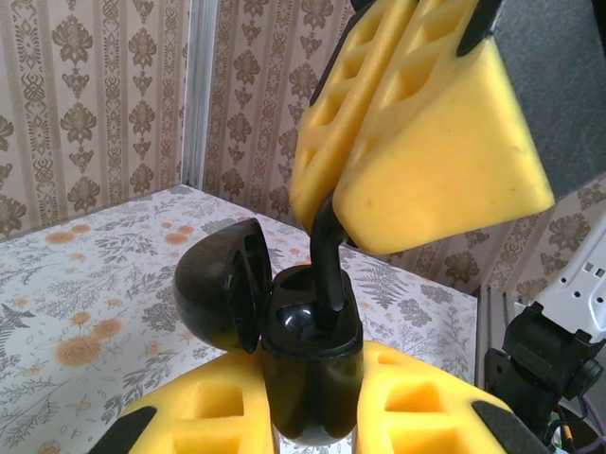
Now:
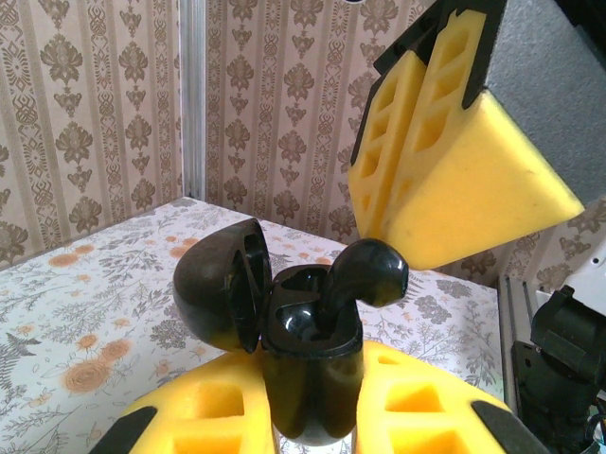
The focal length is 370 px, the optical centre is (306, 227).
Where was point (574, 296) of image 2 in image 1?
[543, 313]
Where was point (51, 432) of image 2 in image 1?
[43, 401]
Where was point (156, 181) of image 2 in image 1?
[155, 166]
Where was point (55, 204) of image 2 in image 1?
[55, 182]
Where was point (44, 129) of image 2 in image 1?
[50, 107]
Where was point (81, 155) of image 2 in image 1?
[84, 136]
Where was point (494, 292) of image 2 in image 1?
[475, 301]
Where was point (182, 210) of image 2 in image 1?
[179, 197]
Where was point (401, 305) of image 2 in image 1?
[385, 306]
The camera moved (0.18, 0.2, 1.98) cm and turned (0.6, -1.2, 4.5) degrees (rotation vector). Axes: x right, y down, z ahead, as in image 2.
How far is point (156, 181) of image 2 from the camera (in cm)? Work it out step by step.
Match in image 1: (155, 166)
Lens distortion: small
Without the rotation = (155, 166) rotated by (-0.6, 1.2, -4.5) degrees = (160, 182)
Parallax in x = 160 - 156 = 4 px, too small to triangulate
Depth by eye ≈ 84.5 cm
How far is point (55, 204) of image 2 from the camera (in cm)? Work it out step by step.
Match in image 1: (55, 182)
Lens distortion: small
Without the rotation = (55, 182) rotated by (-0.6, 1.2, -4.5) degrees = (64, 206)
Parallax in x = 64 - 55 = 9 px, too small to triangulate
Depth by eye ≈ 63.8 cm
